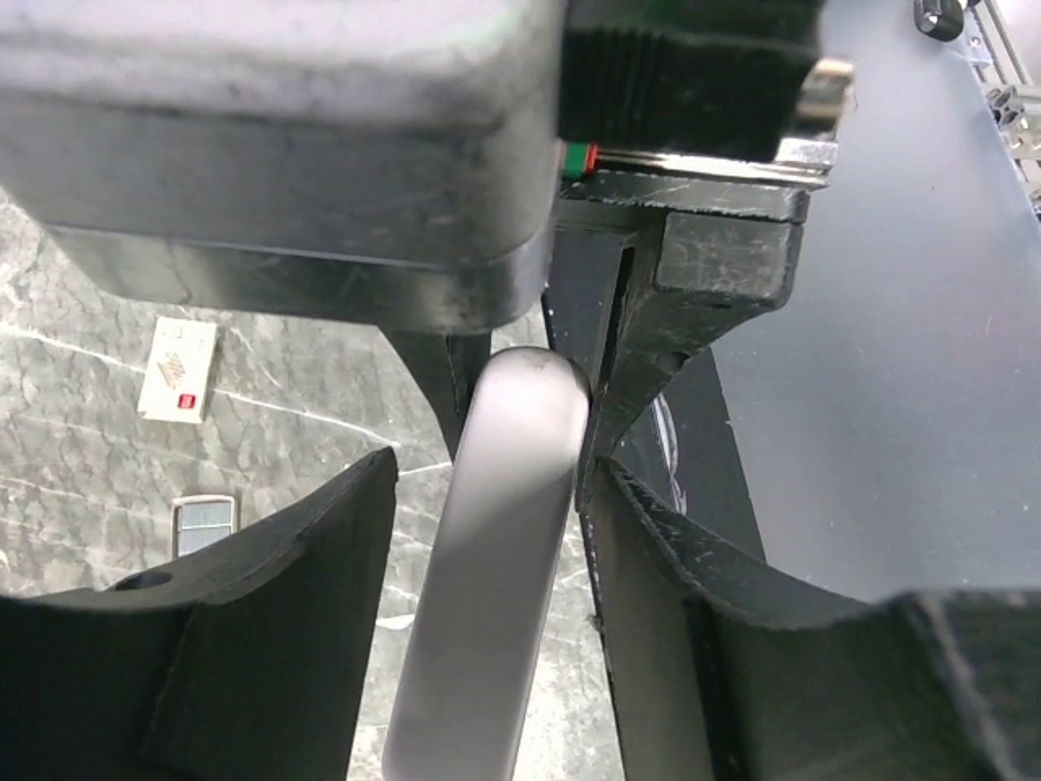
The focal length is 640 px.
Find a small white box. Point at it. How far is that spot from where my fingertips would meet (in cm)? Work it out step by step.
Where the fingertips would meet: at (492, 470), depth ≈ 14.9 cm
Small white box: at (174, 386), depth ≈ 33.9 cm
Forward = object depth - fingertip depth = 33.9 - 14.9 = 19.0 cm
Right of the fingertips ≈ -17.8 cm
Down from the fingertips ≈ -2.2 cm
Total distance = sqrt(forward^2 + right^2 + down^2) = sqrt(19.0^2 + (-17.8)^2 + (-2.2)^2) = 26.1 cm
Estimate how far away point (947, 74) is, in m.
0.621
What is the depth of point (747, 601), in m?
0.068
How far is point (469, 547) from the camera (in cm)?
14.0
